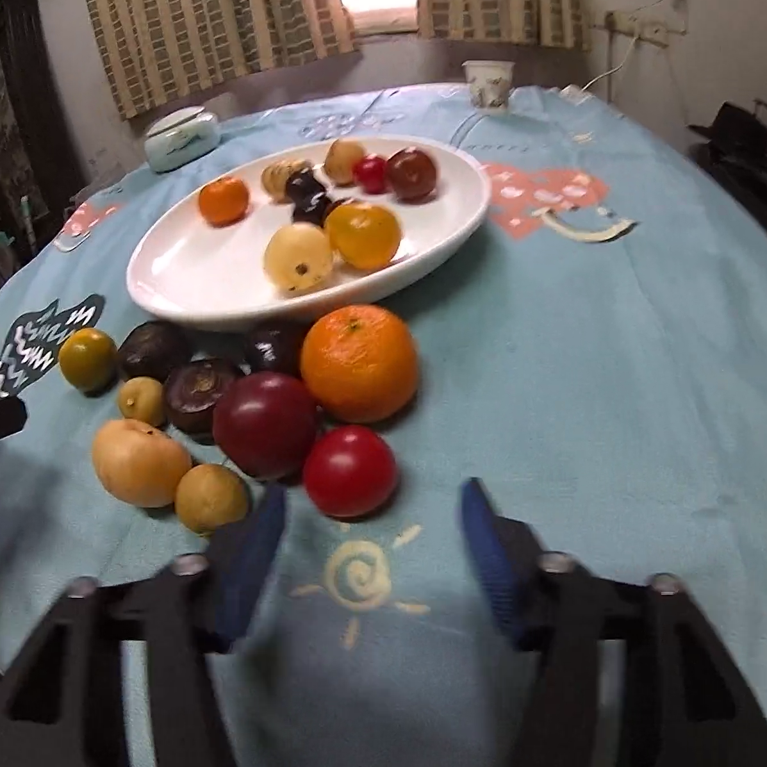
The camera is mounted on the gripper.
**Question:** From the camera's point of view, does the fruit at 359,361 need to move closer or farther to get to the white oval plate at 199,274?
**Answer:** farther

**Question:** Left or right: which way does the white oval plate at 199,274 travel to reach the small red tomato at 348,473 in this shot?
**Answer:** right

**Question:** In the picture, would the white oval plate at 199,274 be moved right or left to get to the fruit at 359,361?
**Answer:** right

